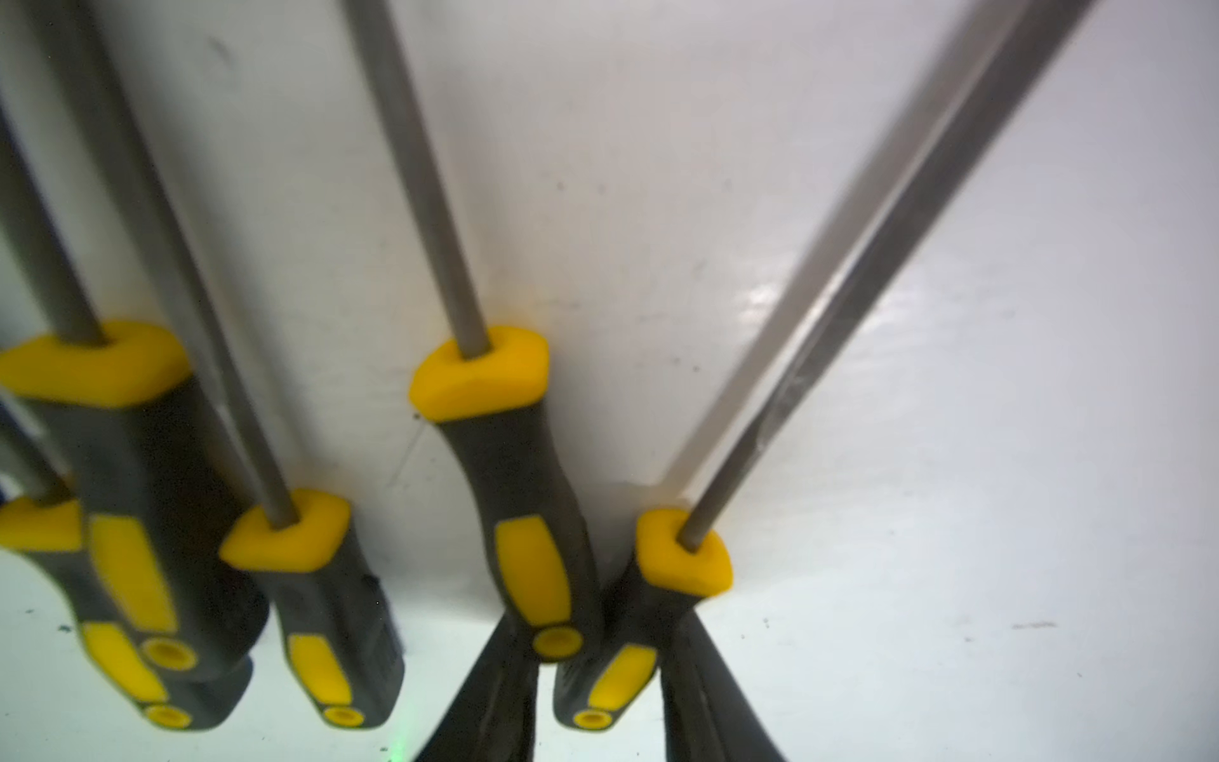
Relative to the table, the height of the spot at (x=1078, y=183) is 0.0in.
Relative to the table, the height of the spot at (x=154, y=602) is 0.6in.
